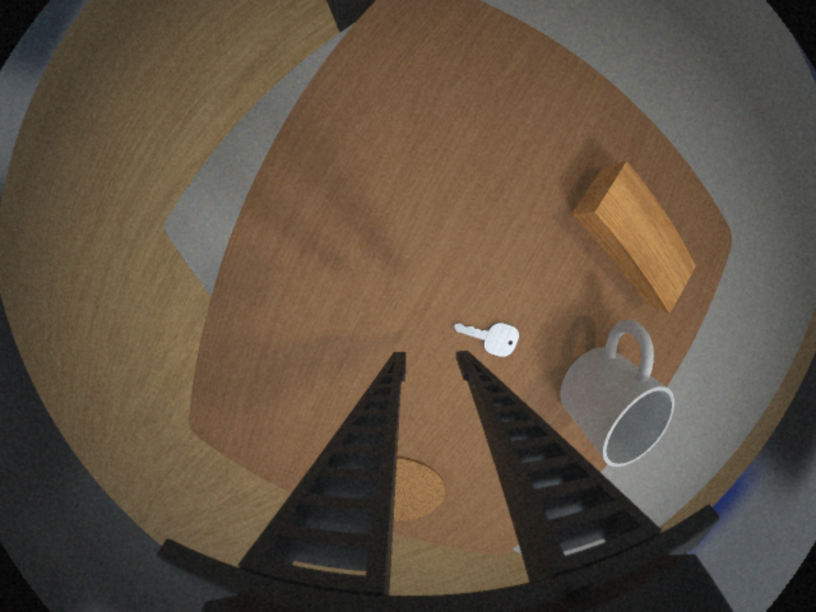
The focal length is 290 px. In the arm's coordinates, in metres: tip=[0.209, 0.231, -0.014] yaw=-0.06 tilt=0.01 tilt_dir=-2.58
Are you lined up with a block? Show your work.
Block: pixel (636, 235)
Where the gripper would land: (426, 320)
Error right in the picture ~ 0.150 m
Error up in the picture ~ 0.070 m
Picture right, in the arm's axes = (cos(yaw), sin(yaw)) = (cos(-0.06), sin(-0.06)) = (0.998, -0.060)
Picture up, in the arm's axes = (-sin(yaw), cos(yaw)) = (0.060, 0.998)
Move = error right * picture right + error up * picture up = 0.150 * (0.998, -0.060) + 0.070 * (0.060, 0.998) = (0.154, 0.061) m
Goal = tip + move = (0.209, 0.231) + (0.154, 0.061) = (0.363, 0.292) m
Distance to move = sqrt(0.154**2 + 0.061**2) = 0.166 m
Lined up (within 0.02 m)? 0.166 >= 0.02, so no
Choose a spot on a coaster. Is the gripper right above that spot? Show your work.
Coaster: pixel (416, 488)
Where the gripper would land: (426, 320)
Error right in the picture ~ -0.007 m
Error up in the picture ~ -0.173 m
Picture right, in the arm's axes = (cos(yaw), sin(yaw)) = (cos(-0.06), sin(-0.06)) = (0.998, -0.060)
Picture up, in the arm's axes = (-sin(yaw), cos(yaw)) = (0.060, 0.998)
Move = error right * picture right + error up * picture up = -0.007 * (0.998, -0.060) + (-0.173) * (0.060, 0.998) = (-0.017, -0.172) m
Goal = tip + move = (0.209, 0.231) + (-0.017, -0.172) = (0.192, 0.059) m
Distance to move = sqrt((-0.017)**2 + (-0.172)**2) = 0.173 m
Lined up (within 0.02 m)? 0.173 >= 0.02, so no
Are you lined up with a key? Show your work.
Key: pixel (494, 337)
Where the gripper would land: (426, 320)
Error right in the picture ~ 0.050 m
Error up in the picture ~ -0.013 m
Picture right, in the arm's axes = (cos(yaw), sin(yaw)) = (cos(-0.06), sin(-0.06)) = (0.998, -0.060)
Picture up, in the arm's axes = (-sin(yaw), cos(yaw)) = (0.060, 0.998)
Move = error right * picture right + error up * picture up = 0.050 * (0.998, -0.060) + (-0.013) * (0.060, 0.998) = (0.049, -0.016) m
Goal = tip + move = (0.209, 0.231) + (0.049, -0.016) = (0.258, 0.215) m
Distance to move = sqrt(0.049**2 + (-0.016)**2) = 0.052 m
Lined up (within 0.02 m)? 0.052 >= 0.02, so no
